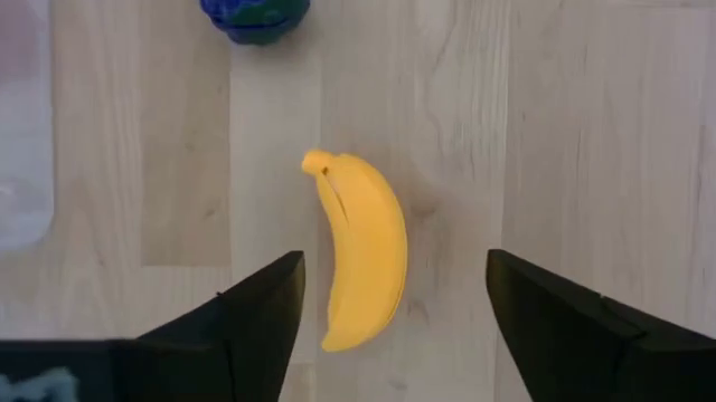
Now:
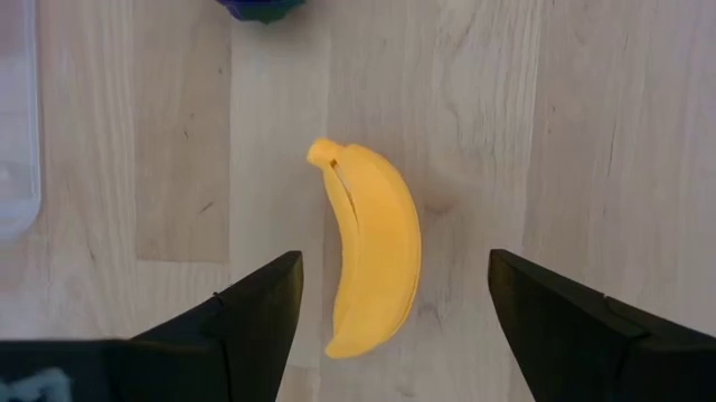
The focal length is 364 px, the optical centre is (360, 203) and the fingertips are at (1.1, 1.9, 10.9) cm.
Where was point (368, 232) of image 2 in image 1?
[358, 233]
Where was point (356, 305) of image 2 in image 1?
[348, 300]
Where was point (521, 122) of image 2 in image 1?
[496, 130]
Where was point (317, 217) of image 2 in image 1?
[310, 221]
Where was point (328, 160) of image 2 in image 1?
[320, 168]
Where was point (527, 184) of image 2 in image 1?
[503, 187]
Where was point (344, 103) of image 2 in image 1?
[334, 116]
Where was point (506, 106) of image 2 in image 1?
[481, 116]
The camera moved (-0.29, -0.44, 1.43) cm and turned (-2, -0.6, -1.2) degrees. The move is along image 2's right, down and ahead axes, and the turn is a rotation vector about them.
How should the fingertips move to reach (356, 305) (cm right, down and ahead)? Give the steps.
Same point in image 1: (348, 300)
Lens distortion: small
Corrected for the turn = (348, 300) rotated by (2, 0.6, 1.2) degrees = (350, 286)
Shift in y = 286 - 305 = -19 px
Pixels from centre = 286 - 203 = 83 px
Depth = (focal length * move down - pixels from centre * move ahead) / shift = (364 * (-0.44) - 83 * 1.43) / (-19) = (-160.16 - 118.69) / (-19) = -278.85 / (-19) = 14.7 cm
Right of the camera = (x - centre x) * depth / focal length = (356 - 360) * 14.7 / 364 = -0.2 cm
Down from the camera = (y - centre y) * depth / focal length = (305 - 203) * 14.7 / 364 = 4.1 cm
Offset = (right, down, depth) - fingertips = (-0.2, 4.1, 14.7) - (1.1, 1.9, 10.9) = (-1.3, 2.2, 3.8) cm
Is that point where the fingertips would close? no
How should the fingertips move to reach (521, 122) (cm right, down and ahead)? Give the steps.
Same point in image 1: (496, 130)
Lens distortion: small
Corrected for the turn = (496, 130) rotated by (2, 0.6, 1.2) degrees = (503, 119)
Shift in x = 503 - 521 = -18 px
Pixels from centre = 503 - 360 = 143 px
Depth = (focal length * move right - pixels from centre * move ahead) / shift = (364 * (-0.29) - 143 * 1.43) / (-18) = (-105.56 - 204.49) / (-18) = -310.05 / (-18) = 17.2 cm
Right of the camera = (x - centre x) * depth / focal length = (521 - 360) * 17.2 / 364 = 7.6 cm
Down from the camera = (y - centre y) * depth / focal length = (122 - 203) * 17.2 / 364 = -3.8 cm
Offset = (right, down, depth) - fingertips = (7.6, -3.8, 17.2) - (1.1, 1.9, 10.9) = (6.5, -5.7, 6.3) cm
Is that point where the fingertips would close? no
